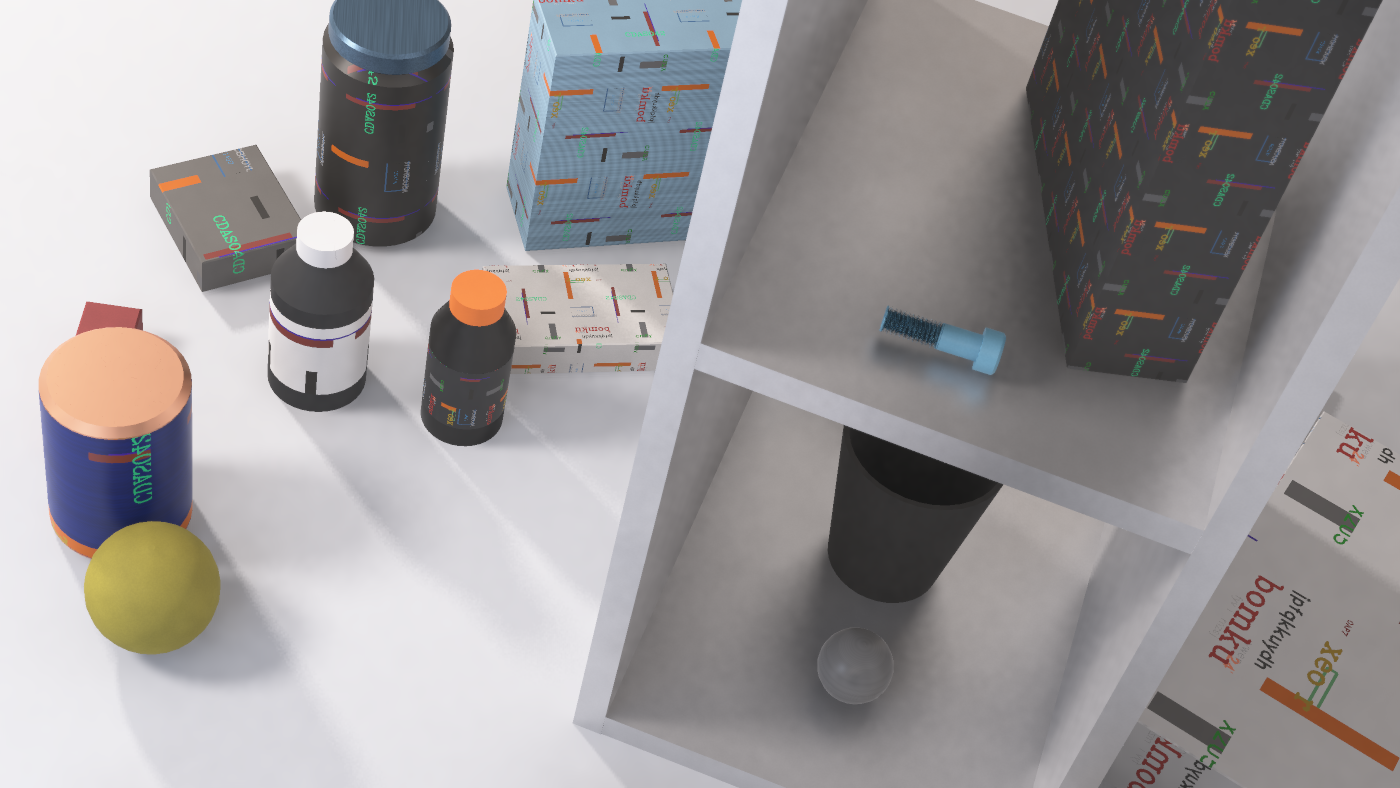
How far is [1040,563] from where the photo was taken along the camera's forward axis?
121.3cm

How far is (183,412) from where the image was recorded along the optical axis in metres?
1.069

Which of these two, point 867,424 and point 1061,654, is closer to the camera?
point 867,424

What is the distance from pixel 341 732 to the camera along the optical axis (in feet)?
3.548

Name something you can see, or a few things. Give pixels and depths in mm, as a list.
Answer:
- can (115,435): 1046 mm
- box (586,316): 1266 mm

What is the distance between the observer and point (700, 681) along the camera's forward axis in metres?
1.120

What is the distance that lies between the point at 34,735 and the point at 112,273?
0.317m

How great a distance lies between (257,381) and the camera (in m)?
1.223

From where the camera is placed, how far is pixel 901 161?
985 mm

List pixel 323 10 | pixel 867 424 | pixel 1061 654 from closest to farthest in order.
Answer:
pixel 867 424 < pixel 1061 654 < pixel 323 10

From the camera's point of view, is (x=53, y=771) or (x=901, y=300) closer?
(x=901, y=300)

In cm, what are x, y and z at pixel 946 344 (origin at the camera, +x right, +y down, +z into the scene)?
(10.3, -2.1, 89.5)

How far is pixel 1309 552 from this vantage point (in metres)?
1.197

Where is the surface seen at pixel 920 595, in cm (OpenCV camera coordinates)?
(12.2, 11.1, 118.2)

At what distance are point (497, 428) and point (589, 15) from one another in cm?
24.5

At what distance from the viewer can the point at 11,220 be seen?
1.272 m

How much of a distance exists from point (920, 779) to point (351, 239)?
0.414 metres

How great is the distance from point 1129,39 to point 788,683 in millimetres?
409
